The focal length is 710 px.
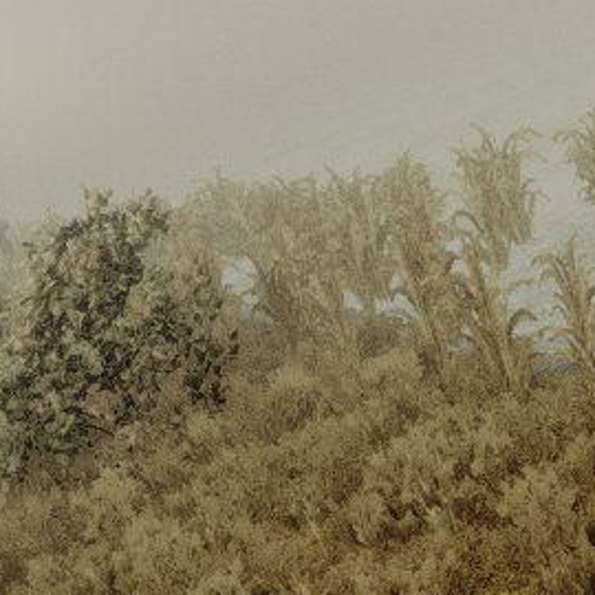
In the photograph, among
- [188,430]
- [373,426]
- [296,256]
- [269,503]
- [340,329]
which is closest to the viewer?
[269,503]

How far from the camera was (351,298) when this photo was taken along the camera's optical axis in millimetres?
10929

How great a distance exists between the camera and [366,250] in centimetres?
965

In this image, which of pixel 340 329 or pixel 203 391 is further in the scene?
pixel 340 329

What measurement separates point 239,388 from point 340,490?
7.10 feet

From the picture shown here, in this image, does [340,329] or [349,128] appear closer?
[340,329]

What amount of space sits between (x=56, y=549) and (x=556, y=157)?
476 inches

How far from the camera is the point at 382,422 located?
682cm

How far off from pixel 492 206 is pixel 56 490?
6.20 meters

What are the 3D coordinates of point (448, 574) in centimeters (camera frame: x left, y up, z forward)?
(-91, -165, 475)

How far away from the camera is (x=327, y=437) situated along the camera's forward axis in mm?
5937

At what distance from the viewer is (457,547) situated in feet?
15.5

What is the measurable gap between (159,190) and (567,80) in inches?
734

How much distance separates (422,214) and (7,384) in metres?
4.71

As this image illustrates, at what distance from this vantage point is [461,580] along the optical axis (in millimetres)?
4787

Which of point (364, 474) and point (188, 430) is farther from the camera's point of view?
point (188, 430)

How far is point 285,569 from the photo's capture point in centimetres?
534

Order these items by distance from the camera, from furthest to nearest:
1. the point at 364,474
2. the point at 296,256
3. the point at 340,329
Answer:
1. the point at 296,256
2. the point at 340,329
3. the point at 364,474

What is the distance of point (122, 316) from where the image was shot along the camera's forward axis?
7.13 metres

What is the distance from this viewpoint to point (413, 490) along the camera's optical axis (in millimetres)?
5679

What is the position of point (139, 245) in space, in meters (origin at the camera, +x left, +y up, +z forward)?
(1.86, 0.64, 8.15)
